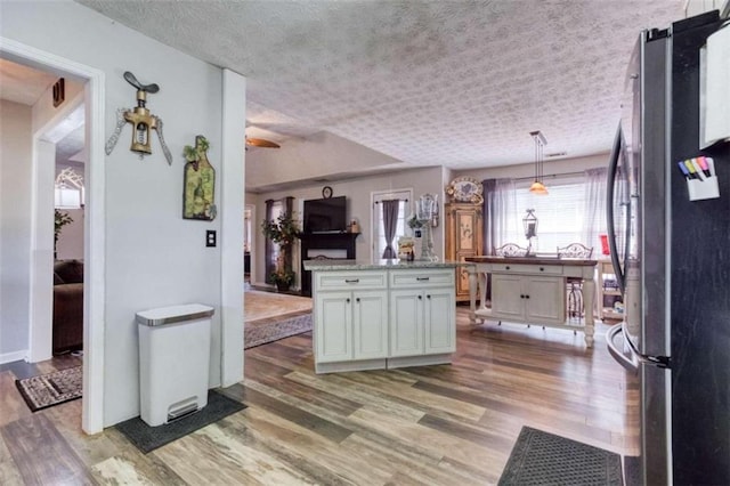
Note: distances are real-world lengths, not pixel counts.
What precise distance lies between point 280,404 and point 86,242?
1553 mm

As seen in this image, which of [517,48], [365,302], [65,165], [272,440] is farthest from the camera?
[65,165]

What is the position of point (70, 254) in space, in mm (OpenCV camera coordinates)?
(-4771, 194, 5293)

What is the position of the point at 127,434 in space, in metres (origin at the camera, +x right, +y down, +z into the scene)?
(-1.36, 1.09, 1.87)

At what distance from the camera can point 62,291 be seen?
11.0 feet

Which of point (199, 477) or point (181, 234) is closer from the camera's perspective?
point (199, 477)

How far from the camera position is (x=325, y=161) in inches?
256

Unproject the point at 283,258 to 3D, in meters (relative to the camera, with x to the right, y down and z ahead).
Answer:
(-2.00, 0.38, 8.01)

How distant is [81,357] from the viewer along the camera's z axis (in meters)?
3.18

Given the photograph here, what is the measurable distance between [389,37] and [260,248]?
745cm

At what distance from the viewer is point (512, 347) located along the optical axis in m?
3.45

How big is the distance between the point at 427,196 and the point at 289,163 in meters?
4.55

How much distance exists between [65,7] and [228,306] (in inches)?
79.3

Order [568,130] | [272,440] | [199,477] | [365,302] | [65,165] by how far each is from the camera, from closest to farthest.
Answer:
[199,477] → [272,440] → [365,302] → [568,130] → [65,165]

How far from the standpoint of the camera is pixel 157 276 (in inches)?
85.3

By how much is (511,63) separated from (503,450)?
8.49ft

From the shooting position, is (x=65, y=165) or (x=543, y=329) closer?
(x=543, y=329)

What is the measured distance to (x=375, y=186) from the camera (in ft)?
22.0

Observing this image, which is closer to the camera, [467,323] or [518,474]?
[518,474]

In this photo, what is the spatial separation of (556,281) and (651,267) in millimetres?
3025

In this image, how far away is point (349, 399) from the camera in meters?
2.29

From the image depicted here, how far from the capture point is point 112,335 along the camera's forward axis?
1952 millimetres

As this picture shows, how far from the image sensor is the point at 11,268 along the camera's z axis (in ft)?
10.2
